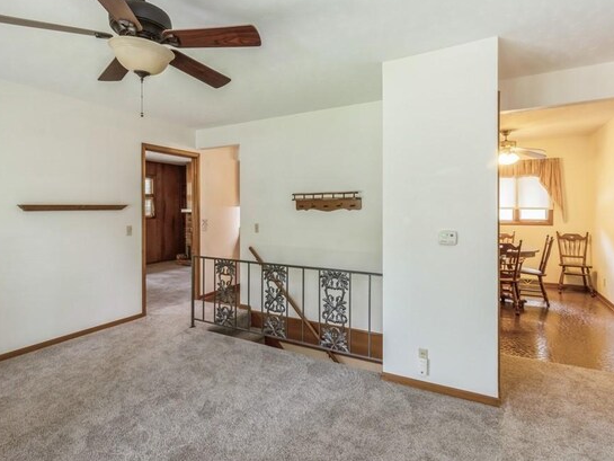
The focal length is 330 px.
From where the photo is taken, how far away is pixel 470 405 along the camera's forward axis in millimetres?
2382

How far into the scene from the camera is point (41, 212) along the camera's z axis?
314 cm

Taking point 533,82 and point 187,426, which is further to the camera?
point 533,82

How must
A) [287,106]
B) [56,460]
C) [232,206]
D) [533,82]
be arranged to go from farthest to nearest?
[232,206] → [287,106] → [533,82] → [56,460]

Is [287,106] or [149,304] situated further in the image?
[149,304]

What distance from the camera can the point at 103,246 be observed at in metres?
3.68

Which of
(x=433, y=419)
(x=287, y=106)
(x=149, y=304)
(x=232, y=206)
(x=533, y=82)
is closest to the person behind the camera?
(x=433, y=419)

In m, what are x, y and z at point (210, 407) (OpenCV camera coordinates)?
(-0.67, 1.21, 2.30)

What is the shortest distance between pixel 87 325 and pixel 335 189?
122 inches

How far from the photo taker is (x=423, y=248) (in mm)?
2540

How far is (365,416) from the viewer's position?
7.37 feet

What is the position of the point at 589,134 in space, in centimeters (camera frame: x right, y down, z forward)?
(478, -163, 576)

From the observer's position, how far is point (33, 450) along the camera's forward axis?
1.87 m

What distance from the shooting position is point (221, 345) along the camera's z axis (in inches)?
131

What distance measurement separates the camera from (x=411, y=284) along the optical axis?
2.59 metres

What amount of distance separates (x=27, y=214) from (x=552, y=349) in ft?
17.3

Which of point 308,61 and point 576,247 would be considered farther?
point 576,247

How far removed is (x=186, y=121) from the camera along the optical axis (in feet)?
14.1

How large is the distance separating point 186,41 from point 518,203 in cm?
671

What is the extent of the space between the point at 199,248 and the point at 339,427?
11.6 feet

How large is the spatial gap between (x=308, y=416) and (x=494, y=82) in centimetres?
257

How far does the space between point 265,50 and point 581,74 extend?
2.62 metres

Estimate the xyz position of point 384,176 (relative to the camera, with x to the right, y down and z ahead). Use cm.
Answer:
(61, -43, 263)
